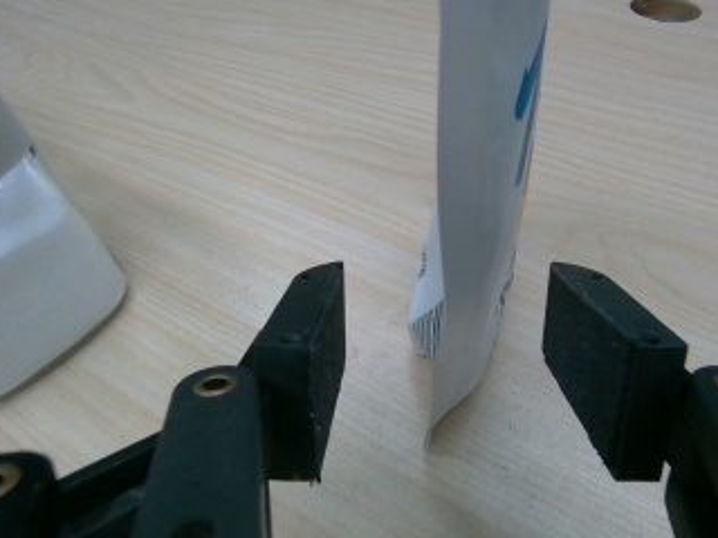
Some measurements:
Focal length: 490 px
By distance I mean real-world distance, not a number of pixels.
1. I'm wondering how far the spot at pixel (155, 323) is from the spot at pixel (290, 397).
135 millimetres
2. I'm wondering how far the spot at pixel (180, 106) is from the spot at pixel (330, 34).
120 millimetres
3. I'm wondering how far the spot at pixel (158, 48) is from the spot at pixel (649, 494).
380 millimetres
4. How far does the spot at pixel (158, 48) lie from the point of view of this shot?
351 millimetres
5. Compute the depth of the spot at pixel (180, 106) in camera coordinates.
295 millimetres
6. From the camera, how far is the spot at pixel (290, 397)?
73 millimetres
